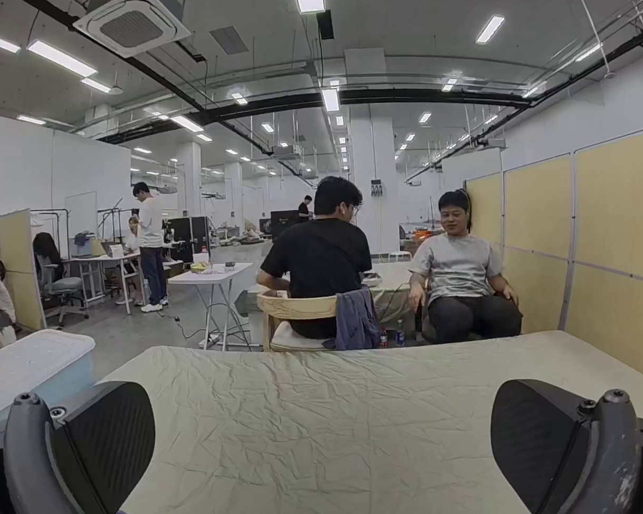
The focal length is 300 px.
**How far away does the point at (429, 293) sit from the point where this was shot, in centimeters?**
174.3

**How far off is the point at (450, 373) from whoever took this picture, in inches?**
38.2

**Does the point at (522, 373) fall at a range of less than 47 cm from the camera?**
nope

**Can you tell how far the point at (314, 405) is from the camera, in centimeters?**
86.5

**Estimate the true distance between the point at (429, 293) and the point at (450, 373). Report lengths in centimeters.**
82.3

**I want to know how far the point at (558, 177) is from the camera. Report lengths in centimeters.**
150.0

